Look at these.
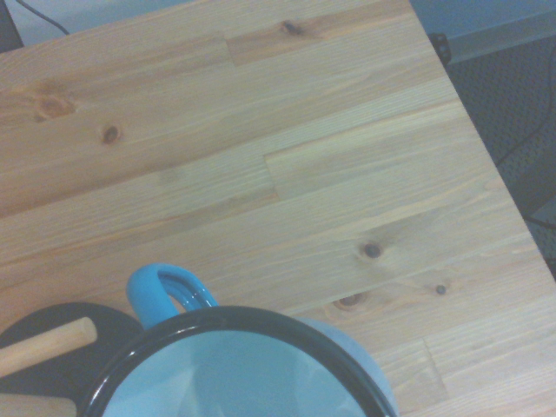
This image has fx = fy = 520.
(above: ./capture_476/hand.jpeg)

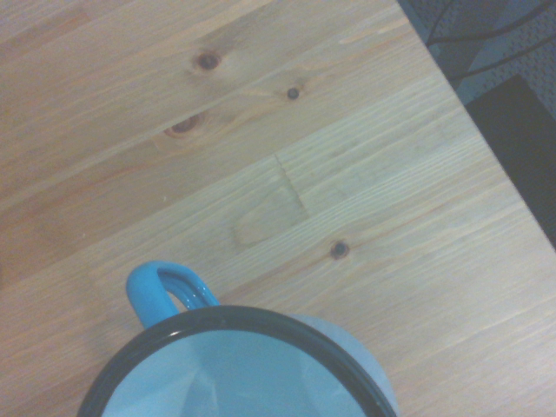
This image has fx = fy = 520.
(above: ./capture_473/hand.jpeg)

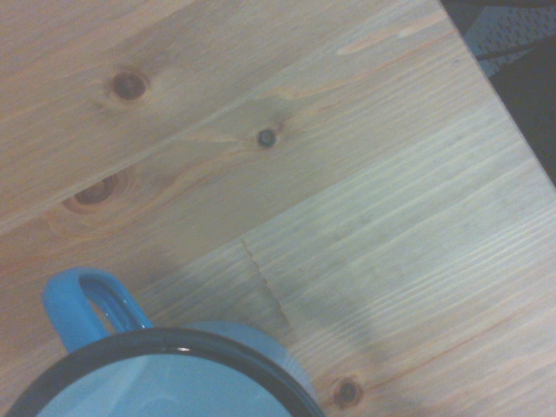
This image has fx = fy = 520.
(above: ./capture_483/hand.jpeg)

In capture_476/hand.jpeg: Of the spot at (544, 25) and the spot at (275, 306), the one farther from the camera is the spot at (544, 25).
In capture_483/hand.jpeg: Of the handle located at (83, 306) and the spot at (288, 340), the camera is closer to the handle located at (83, 306).
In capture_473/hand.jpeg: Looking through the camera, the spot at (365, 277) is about 30.6 cm away.
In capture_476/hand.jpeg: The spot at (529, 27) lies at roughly 142.4 cm from the camera.
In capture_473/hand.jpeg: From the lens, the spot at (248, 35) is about 34.4 cm away.
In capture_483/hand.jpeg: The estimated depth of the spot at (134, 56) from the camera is 21.5 cm.
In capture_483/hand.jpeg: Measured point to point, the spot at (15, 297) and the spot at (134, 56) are 10.7 cm apart.
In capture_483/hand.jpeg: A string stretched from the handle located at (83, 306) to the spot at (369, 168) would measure 11.9 cm.
